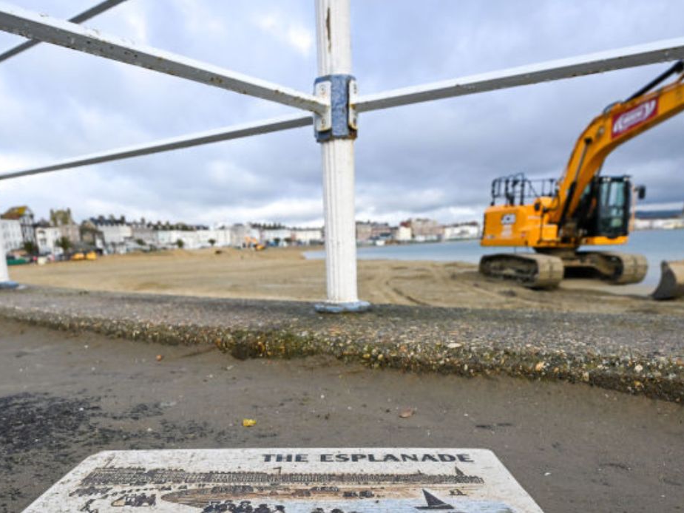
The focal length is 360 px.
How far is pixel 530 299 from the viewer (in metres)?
8.27

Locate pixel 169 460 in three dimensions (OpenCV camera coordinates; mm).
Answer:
(-568, 676, 1220)

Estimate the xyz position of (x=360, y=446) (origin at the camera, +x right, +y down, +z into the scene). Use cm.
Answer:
(7, 69, 133)

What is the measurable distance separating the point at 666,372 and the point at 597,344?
0.34m

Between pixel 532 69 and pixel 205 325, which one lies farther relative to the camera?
pixel 205 325

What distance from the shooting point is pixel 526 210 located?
9903 millimetres

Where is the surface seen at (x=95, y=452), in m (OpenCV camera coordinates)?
(-0.87, 0.69, 1.31)

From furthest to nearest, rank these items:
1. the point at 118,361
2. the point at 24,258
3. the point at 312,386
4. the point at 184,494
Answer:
the point at 24,258
the point at 118,361
the point at 312,386
the point at 184,494

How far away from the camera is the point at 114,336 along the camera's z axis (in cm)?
277

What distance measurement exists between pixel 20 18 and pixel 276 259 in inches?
1235

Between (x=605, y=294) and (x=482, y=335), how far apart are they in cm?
890

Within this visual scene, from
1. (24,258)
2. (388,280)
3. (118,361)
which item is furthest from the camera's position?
(24,258)

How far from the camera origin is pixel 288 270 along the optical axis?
63.0 feet

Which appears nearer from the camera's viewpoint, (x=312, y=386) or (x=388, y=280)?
(x=312, y=386)

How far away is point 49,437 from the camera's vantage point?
142cm

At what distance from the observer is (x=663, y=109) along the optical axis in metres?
7.16

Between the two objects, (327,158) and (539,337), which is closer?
(539,337)

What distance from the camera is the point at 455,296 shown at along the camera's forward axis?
29.6ft

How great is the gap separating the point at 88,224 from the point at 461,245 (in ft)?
262

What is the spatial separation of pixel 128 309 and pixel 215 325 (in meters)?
1.34

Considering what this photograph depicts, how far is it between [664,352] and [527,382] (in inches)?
27.4

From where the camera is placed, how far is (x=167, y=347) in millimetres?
2524

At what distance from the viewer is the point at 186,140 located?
299 centimetres
